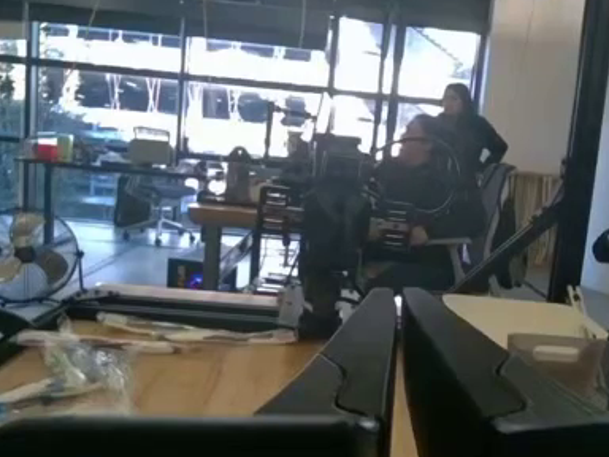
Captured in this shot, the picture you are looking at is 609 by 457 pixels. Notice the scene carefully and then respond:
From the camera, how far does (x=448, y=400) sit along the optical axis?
0.071 m

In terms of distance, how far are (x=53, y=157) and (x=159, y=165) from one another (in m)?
0.804

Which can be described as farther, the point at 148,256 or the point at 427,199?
the point at 148,256

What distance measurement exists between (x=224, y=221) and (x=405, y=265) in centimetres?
87.0

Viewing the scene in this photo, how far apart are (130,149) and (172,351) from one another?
404.8 cm

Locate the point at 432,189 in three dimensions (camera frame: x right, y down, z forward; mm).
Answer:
(550, -166, 2152)

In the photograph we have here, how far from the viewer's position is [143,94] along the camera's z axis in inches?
181.95

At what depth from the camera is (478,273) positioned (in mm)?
746

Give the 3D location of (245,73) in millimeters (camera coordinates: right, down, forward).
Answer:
(-515, -1381, 4623)

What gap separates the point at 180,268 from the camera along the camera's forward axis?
2664mm

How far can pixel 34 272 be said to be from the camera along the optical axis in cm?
321.5

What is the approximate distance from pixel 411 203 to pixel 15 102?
3986 mm

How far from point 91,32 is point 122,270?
220.3cm

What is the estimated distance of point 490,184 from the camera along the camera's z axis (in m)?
2.252

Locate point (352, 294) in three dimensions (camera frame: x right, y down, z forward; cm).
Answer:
(7.7, 10.1, 79.3)

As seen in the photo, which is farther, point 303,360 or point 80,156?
point 80,156

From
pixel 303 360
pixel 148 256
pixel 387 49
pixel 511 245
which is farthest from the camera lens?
pixel 387 49

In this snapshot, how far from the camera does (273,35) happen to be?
15.026 feet

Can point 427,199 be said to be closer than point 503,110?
Yes

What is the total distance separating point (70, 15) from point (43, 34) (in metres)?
0.284

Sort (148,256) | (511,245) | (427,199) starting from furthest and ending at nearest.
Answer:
1. (148,256)
2. (427,199)
3. (511,245)

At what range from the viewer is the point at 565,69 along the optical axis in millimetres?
4413

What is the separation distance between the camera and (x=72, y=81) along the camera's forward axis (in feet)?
15.228
